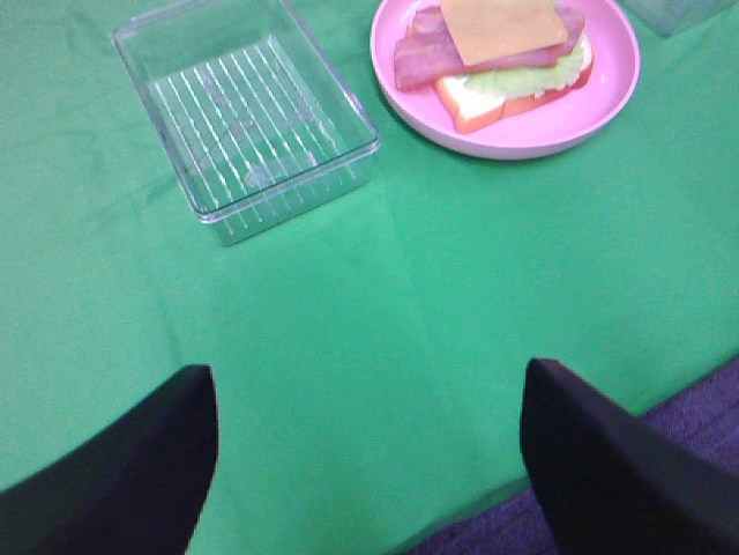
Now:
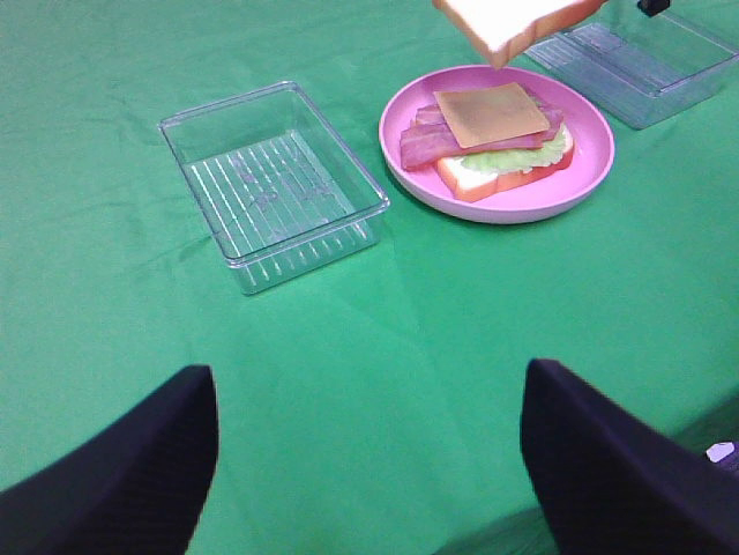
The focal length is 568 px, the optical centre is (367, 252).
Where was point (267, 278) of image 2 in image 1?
[246, 226]
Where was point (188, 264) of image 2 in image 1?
[158, 207]
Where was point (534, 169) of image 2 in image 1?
[546, 92]
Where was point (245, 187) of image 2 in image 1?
[217, 111]
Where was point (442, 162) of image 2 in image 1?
[442, 82]
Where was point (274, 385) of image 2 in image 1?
[258, 350]
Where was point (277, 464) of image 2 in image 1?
[264, 436]
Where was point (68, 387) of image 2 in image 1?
[38, 353]
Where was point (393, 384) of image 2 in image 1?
[384, 348]
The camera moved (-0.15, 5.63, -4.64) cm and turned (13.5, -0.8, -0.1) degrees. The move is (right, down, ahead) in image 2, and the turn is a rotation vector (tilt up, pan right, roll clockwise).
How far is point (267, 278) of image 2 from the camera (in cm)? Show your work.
Match in image 1: (246, 226)
Lens distortion: small
Without the rotation = (246, 226) rotated by (-13.5, 0.8, 0.1) degrees = (252, 361)
Disparity in y = 361 − 278 = 83 px
Pixels from centre = 361 − 252 = 109 px
Depth = (focal length × move down − pixels from centre × move ahead) ÷ disparity = (568 × 5.63 − 109 × (-4.64)) ÷ 83 = (3197.84 − (-505.76)) ÷ 83 = 3703.6 ÷ 83 = 44.6 cm
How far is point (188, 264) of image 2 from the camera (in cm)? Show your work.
Match in image 1: (158, 207)
Lens distortion: small
Without the rotation = (158, 207) rotated by (-13.5, 0.8, 0.1) degrees = (165, 341)
Disparity in y = 341 − 264 = 77 px
Pixels from centre = 341 − 252 = 89 px
Depth = (focal length × move down − pixels from centre × move ahead) ÷ disparity = (568 × 5.63 − 89 × (-4.64)) ÷ 77 = (3197.84 − (-412.96)) ÷ 77 = 3610.8 ÷ 77 = 46.9 cm
